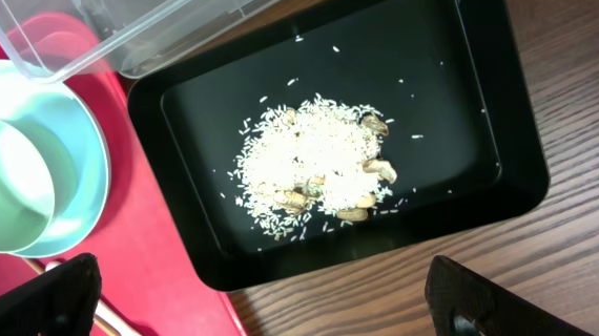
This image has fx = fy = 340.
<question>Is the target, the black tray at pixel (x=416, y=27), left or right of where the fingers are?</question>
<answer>It's right for the black tray at pixel (x=416, y=27).</answer>
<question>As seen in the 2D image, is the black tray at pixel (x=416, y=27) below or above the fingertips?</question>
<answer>In the 2D image, the black tray at pixel (x=416, y=27) is above the fingertips.</answer>
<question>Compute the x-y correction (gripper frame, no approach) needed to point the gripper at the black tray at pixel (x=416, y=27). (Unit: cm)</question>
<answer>The gripper should go 11.5 cm to the right and 4.6 cm up.</answer>
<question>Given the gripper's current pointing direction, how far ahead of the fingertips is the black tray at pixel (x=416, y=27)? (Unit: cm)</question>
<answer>20.0 cm more.</answer>
